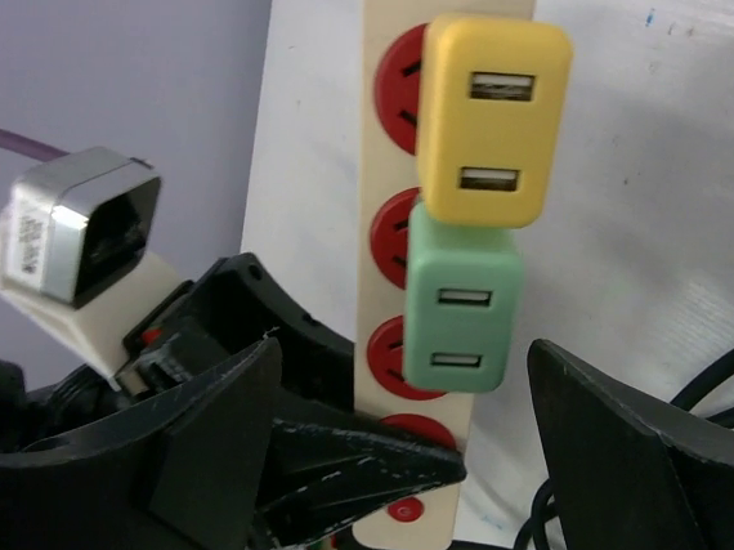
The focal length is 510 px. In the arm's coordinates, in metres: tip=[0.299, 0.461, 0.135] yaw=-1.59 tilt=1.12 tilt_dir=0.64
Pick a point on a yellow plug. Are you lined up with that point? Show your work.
Yellow plug: pixel (496, 71)
Going straight down, the gripper lands at: (620, 317)
Error right in the image ≈ 0.048 m, ignoring height (the point only appears left of the landing spot because of the viewpoint)
Error up in the image ≈ 0.065 m
Image right, in the arm's axes = (cos(yaw), sin(yaw)) = (cos(-1.59), sin(-1.59)) = (-0.019, -1.000)
Image up, in the arm's axes = (-sin(yaw), cos(yaw)) = (1.000, -0.019)
Move = error right × image right + error up × image up = 0.048 × (-0.019, -1.000) + 0.065 × (1.000, -0.019) = (0.064, -0.049) m
Goal = tip + move = (0.299, 0.461) + (0.064, -0.049) = (0.363, 0.412) m
Length of the move = √(0.064² + (-0.049)²) = 0.081 m
Lined up (within 0.02 m)? 0.081 ≥ 0.02, so no
